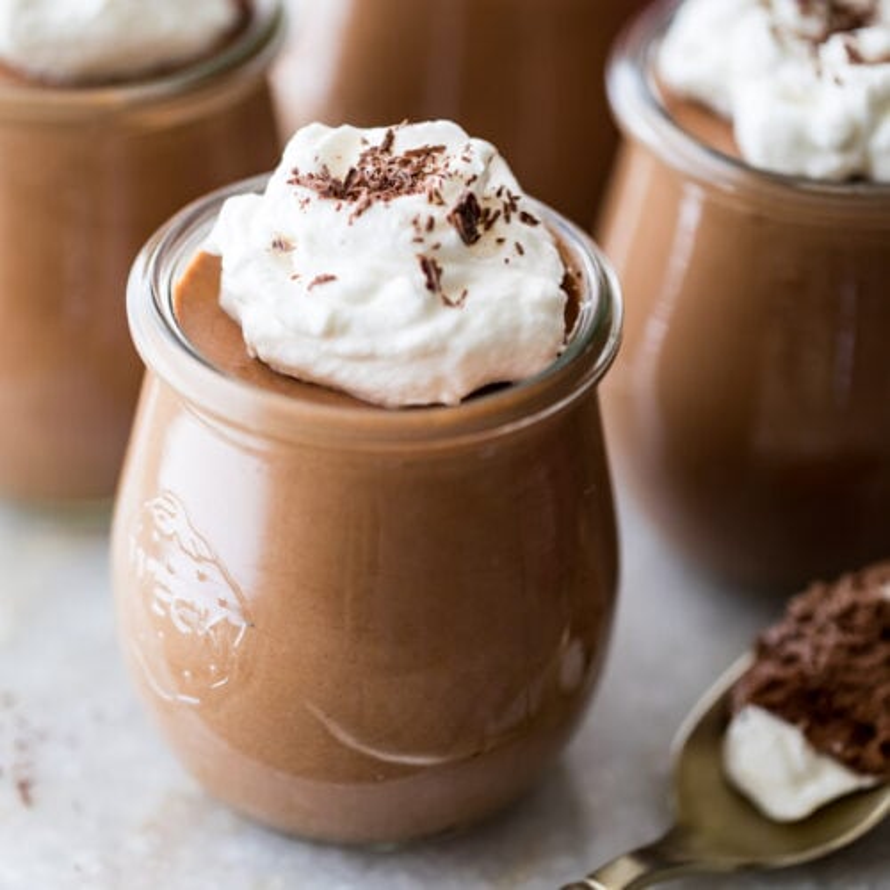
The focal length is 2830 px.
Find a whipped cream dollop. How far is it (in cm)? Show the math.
Position in the image: (394, 267)
Edges: (212, 232), (565, 299)
Size in pixels = √((565 - 212)² + (299 - 232)²) = 359 px
Real size ≈ 4.8 cm
Distance = focal length × real size / size in pixels = 2830 × 4.8 / 359 = 37.8 cm
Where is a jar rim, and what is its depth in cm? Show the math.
Position in the image: (362, 417)
Edges: (130, 331), (607, 367)
Size in pixels = √((607 - 130)² + (367 - 331)²) = 478 px
Real size ≈ 6.4 cm
Distance = focal length × real size / size in pixels = 2830 × 6.4 / 478 = 37.9 cm
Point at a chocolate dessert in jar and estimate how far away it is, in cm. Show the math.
Position in the image: (369, 485)
Edges: (358, 837), (380, 132)
Size in pixels = √((380 - 358)² + (837 - 132)²) = 705 px
Real size ≈ 9.7 cm
Distance = focal length × real size / size in pixels = 2830 × 9.7 / 705 = 38.9 cm
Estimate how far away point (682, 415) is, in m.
0.455
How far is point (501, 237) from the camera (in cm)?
38.9
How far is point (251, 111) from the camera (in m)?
0.464
